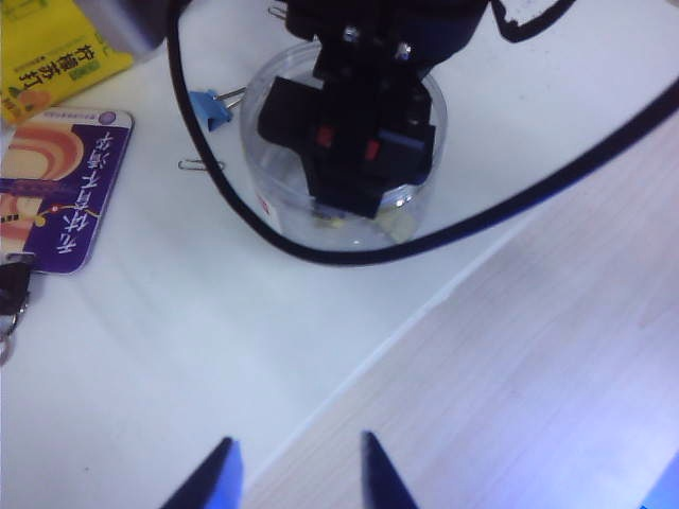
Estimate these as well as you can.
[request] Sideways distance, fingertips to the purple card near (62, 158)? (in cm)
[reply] Left 16.3 centimetres
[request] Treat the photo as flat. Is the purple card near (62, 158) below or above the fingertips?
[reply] Above
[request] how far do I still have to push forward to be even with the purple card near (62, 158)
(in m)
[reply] 0.214 metres
